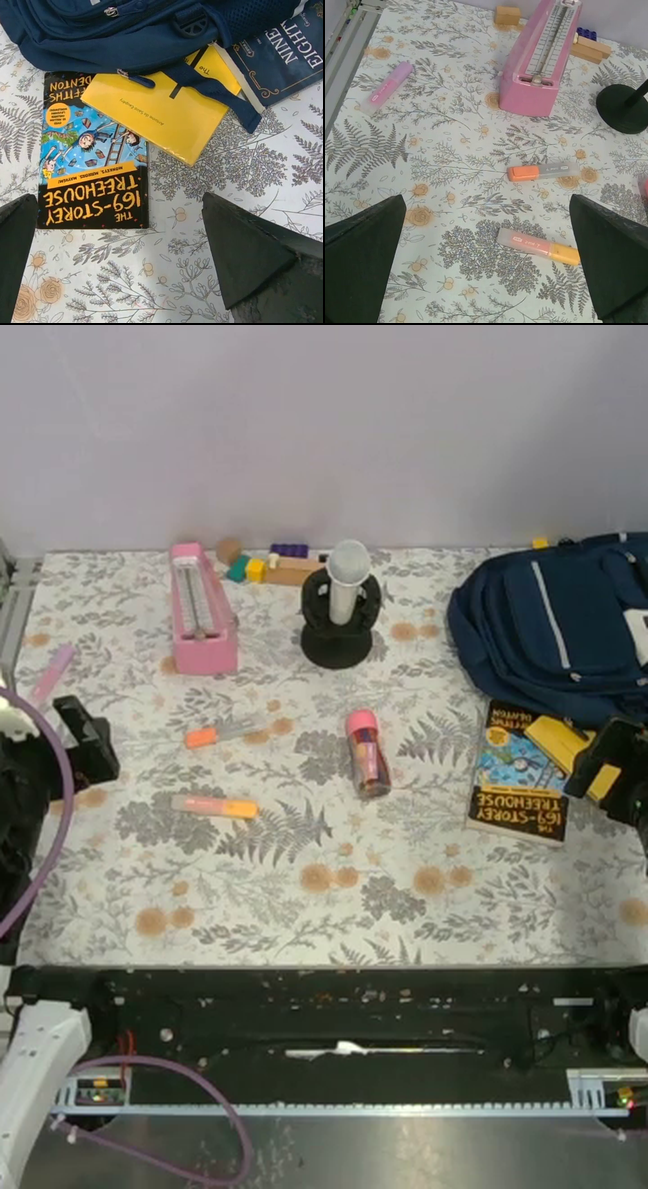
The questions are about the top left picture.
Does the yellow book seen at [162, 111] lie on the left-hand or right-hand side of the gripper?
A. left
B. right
B
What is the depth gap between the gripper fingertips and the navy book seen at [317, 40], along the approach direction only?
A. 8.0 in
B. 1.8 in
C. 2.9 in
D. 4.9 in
A
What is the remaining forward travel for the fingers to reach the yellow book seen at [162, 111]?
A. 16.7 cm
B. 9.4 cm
A
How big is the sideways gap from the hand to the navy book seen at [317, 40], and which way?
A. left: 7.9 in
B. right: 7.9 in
B
